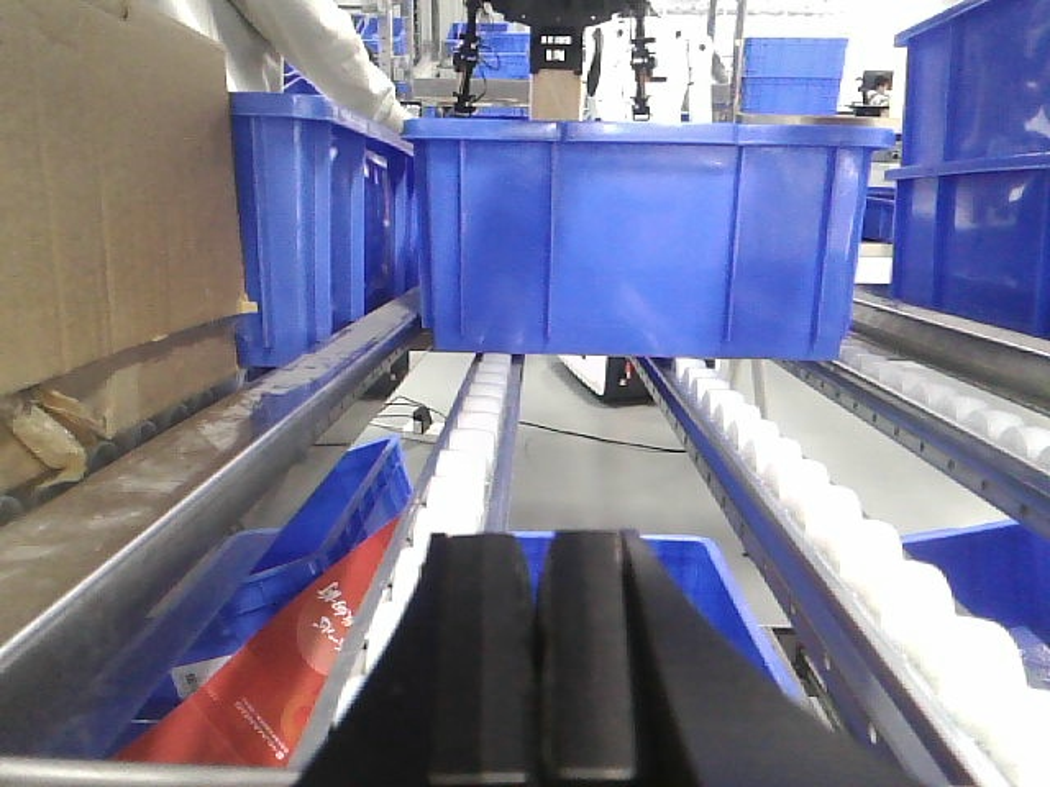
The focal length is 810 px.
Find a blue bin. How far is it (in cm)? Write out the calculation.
Pixel: (642, 228)
Edge pixels: (418, 234), (856, 243)
Span in the image = √((856 − 418)² + (243 − 234)²) = 438 px
Physical span ≈ 32.1 cm
Distance from the camera = focal length × physical span / span in the image = 810 × 32.1 / 438 = 59.4 cm
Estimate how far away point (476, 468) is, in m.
0.38
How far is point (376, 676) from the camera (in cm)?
8.3
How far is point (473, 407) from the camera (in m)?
0.48
